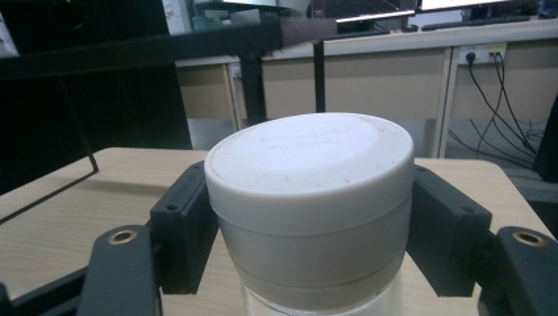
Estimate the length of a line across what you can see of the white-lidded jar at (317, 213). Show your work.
Actual size: about 5.1 cm
Edge pixels: (216, 213), (409, 213)
Apparent size = 409 - 216 = 193 px
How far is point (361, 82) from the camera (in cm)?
145.5
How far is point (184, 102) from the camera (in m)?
2.020
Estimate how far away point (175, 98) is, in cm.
156.2
